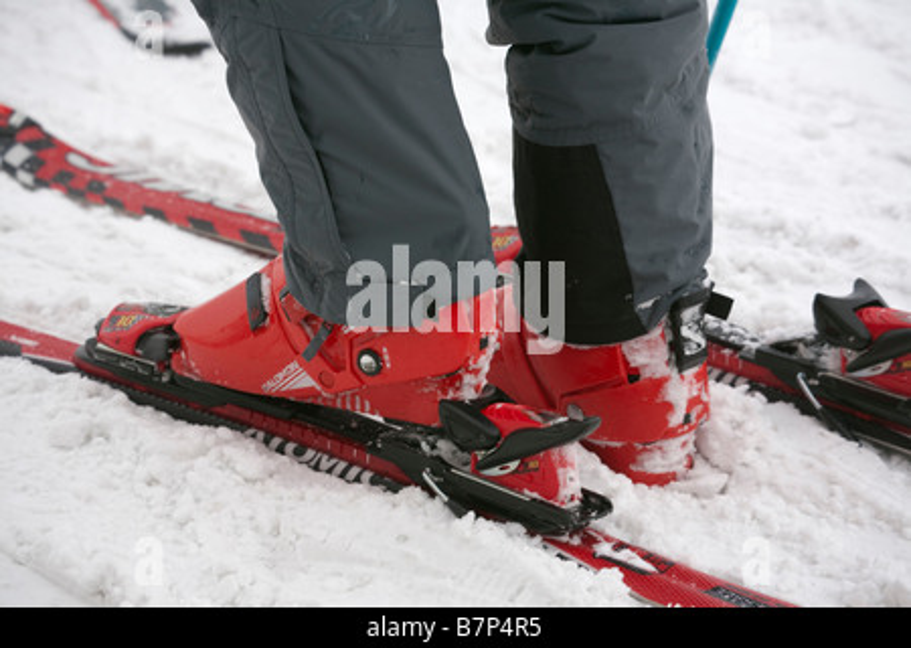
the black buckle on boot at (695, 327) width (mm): 32
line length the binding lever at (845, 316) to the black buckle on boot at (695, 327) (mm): 173
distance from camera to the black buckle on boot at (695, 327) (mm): 1088
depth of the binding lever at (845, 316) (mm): 1163
